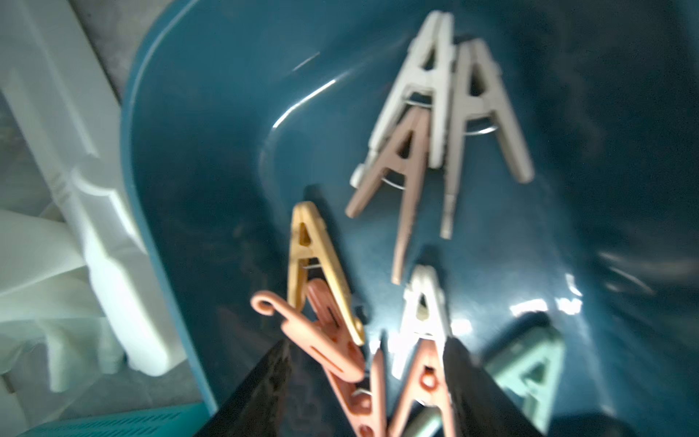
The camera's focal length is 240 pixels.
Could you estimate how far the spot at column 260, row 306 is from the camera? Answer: 11.4 cm.
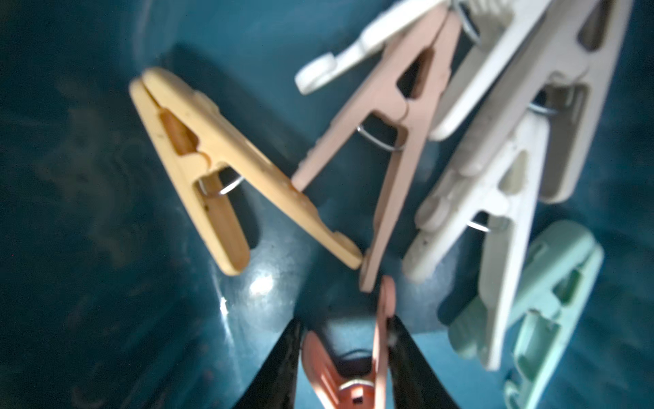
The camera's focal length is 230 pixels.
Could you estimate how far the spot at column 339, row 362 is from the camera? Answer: 9.5 cm.
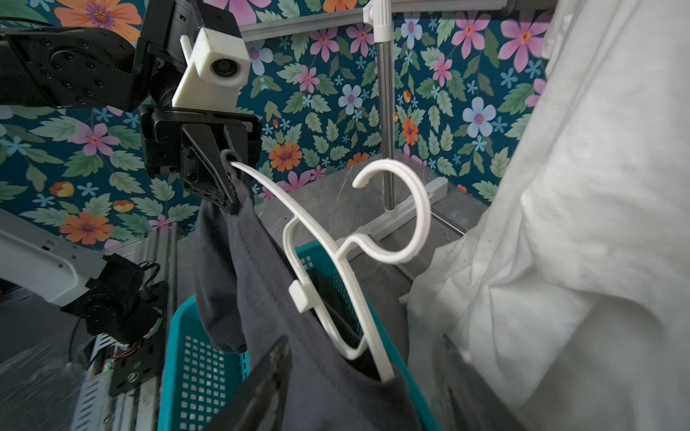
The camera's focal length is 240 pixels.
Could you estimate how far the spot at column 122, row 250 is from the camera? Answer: 64.4 cm.
